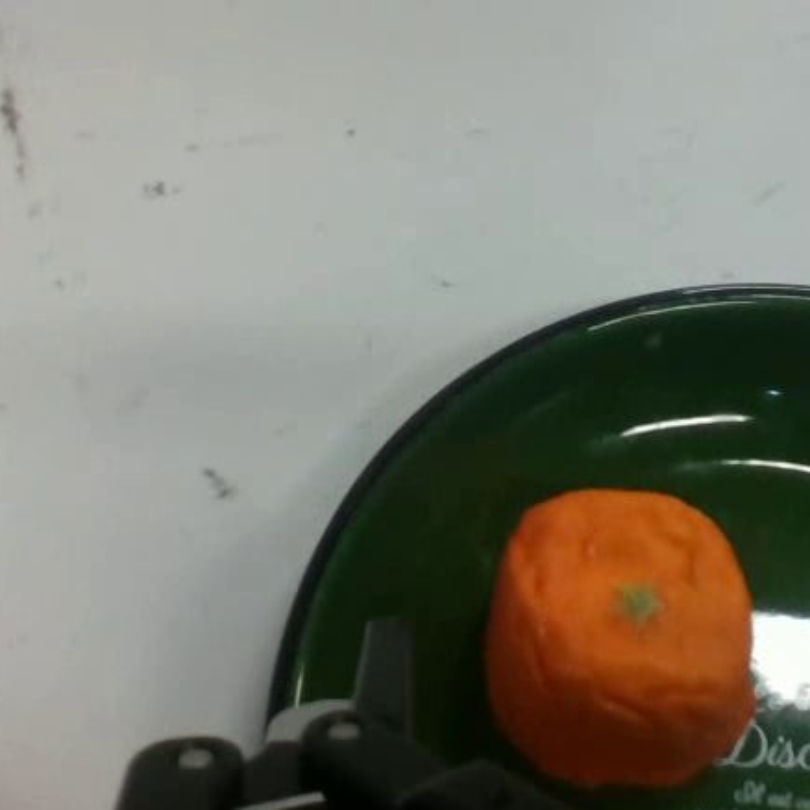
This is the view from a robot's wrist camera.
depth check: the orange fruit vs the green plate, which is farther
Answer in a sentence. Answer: From the camera's viewpoint, the farther of the orange fruit and the green plate is the green plate.
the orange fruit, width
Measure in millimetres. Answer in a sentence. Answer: A grasp on the orange fruit requires a jaw opening of about 56 mm.
